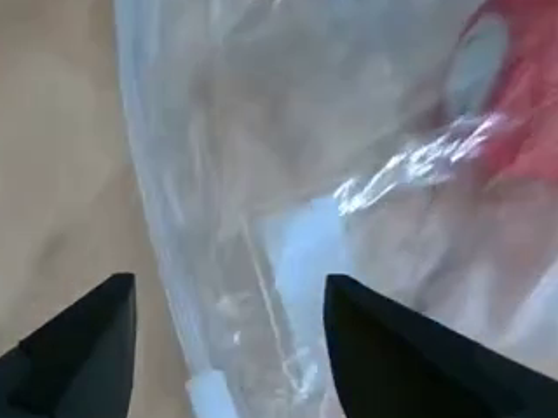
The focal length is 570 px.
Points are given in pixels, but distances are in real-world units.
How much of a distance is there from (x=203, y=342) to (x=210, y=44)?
95mm

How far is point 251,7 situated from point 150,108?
0.174 ft

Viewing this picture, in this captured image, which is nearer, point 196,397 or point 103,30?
point 196,397

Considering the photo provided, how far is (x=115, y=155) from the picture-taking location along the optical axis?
0.521 feet

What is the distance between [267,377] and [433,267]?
0.060m

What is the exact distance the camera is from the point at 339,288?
0.101 metres

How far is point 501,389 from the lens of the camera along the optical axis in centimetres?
6.8

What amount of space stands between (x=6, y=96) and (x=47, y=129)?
0.055 ft

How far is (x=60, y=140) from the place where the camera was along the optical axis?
0.511ft

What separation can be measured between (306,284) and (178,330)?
0.038 metres

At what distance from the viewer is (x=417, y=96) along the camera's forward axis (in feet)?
0.641

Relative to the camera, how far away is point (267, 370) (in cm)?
15.0

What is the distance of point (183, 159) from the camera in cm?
16.4

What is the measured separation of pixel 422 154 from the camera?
0.616ft

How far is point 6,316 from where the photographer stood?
13.5 cm

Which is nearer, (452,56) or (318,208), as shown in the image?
(318,208)

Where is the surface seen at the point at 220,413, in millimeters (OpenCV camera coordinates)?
(-15, 52, 143)

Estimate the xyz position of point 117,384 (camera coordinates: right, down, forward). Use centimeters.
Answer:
(-2.5, 2.7, 8.4)

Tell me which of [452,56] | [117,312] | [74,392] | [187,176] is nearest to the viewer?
[74,392]

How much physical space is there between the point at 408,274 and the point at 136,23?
114 millimetres

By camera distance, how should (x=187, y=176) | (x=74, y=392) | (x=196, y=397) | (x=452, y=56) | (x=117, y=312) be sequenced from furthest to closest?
1. (x=452, y=56)
2. (x=187, y=176)
3. (x=196, y=397)
4. (x=117, y=312)
5. (x=74, y=392)

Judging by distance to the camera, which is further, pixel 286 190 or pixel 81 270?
pixel 286 190

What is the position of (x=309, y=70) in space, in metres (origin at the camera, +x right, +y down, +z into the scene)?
(0.009, -0.045, 0.188)
